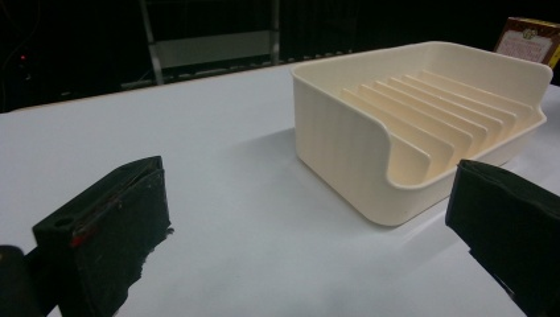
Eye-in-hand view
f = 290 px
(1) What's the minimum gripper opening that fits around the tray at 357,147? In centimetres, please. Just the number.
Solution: 24.3
